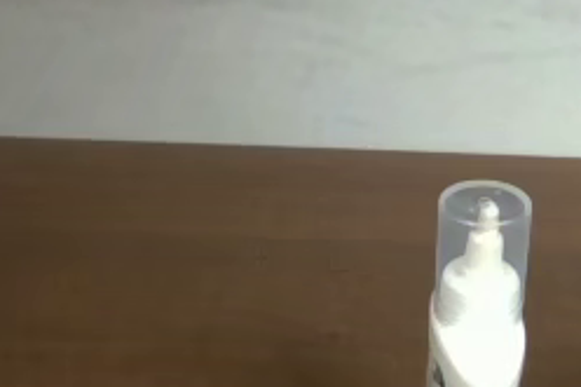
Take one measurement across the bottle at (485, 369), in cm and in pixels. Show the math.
Physical size ~ 3.0 cm
Edge pixels: (430, 366), (522, 372)
Size in the image = sqrt((522 - 430)**2 + (372 - 366)**2) = 92 px
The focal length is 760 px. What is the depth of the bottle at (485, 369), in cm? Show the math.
Distance = focal length * physical size / size in the image = 760 * 3.0 / 92 = 24.8 cm
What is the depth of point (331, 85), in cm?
59.8
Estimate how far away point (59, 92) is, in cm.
60.6
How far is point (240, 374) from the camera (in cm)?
37.9
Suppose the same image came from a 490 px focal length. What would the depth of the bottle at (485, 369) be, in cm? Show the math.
Distance = focal length * physical size / size in the image = 490 * 3.0 / 92 = 16.0 cm
